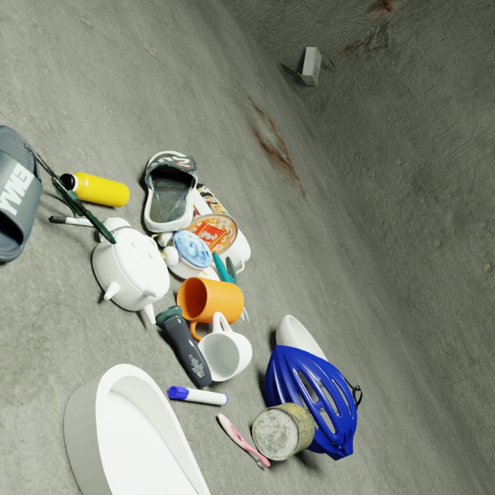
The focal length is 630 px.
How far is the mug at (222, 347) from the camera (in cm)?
109.0
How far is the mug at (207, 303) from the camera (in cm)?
112.8
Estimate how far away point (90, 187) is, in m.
1.021
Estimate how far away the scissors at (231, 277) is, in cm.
121.1
